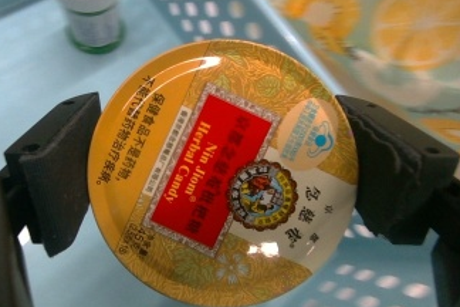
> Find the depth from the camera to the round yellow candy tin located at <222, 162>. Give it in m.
That's 0.073 m.
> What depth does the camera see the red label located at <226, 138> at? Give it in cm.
7.3 cm, roughly.
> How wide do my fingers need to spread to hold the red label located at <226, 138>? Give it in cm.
About 1.3 cm across.
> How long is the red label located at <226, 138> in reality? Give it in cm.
3.3 cm or so.
